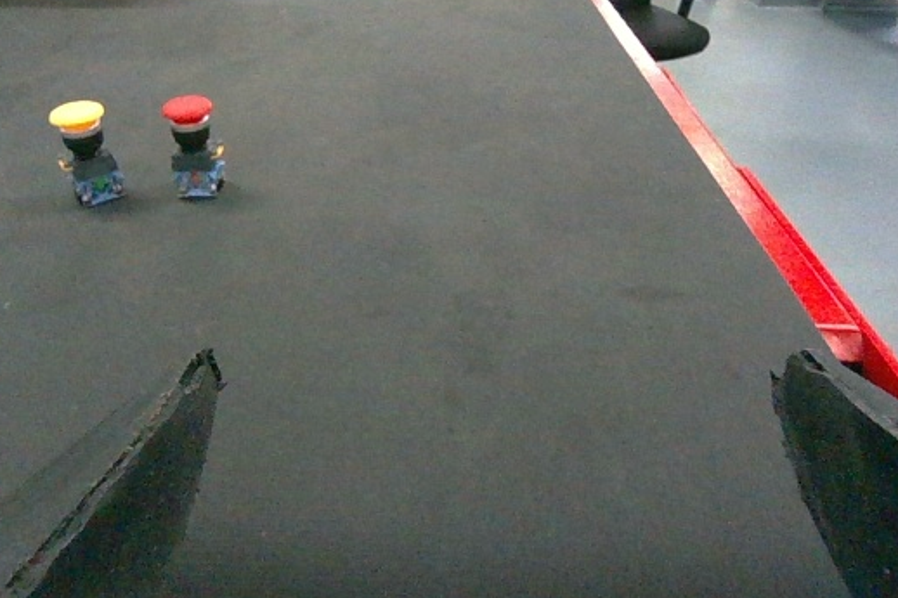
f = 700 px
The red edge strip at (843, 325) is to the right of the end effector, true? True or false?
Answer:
true
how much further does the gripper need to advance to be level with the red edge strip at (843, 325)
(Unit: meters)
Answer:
about 0.28 meters
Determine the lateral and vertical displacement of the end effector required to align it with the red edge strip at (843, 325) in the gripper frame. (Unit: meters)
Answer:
0.26 meters right, 0.22 meters down
